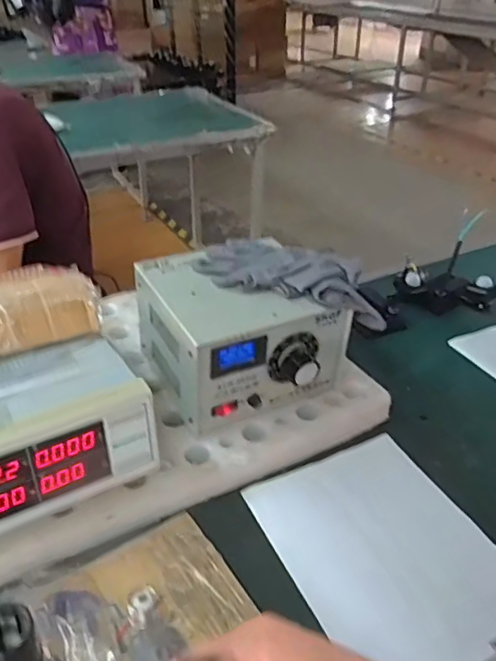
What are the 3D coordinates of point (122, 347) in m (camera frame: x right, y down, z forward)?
(-0.168, 0.023, 0.732)

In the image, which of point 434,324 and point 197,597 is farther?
point 434,324

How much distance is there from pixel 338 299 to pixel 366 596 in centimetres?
28.1

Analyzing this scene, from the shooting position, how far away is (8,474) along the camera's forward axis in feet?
1.393

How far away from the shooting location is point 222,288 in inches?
23.36

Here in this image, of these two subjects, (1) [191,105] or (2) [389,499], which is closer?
(2) [389,499]

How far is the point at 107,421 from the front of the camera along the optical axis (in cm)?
45.7

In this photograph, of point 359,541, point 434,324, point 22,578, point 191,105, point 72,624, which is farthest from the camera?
point 191,105

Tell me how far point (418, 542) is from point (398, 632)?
0.094 m

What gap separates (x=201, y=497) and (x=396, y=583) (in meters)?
0.200

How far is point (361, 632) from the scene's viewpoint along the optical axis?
0.471 m

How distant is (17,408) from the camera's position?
0.448 m

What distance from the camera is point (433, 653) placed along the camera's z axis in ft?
1.508

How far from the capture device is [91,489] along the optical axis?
1.728 feet

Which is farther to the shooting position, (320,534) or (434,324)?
(434,324)

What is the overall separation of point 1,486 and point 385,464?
397mm

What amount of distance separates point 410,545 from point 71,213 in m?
0.828

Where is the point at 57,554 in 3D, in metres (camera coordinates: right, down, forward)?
(-0.175, 0.206, 0.506)

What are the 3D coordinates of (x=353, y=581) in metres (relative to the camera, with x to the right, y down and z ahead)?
(0.096, 0.229, 0.506)

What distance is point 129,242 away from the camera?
2.728 metres

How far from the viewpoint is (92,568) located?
1.597 feet

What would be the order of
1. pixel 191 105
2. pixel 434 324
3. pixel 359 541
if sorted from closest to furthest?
pixel 359 541 → pixel 434 324 → pixel 191 105

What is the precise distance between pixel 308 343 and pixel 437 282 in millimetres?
396
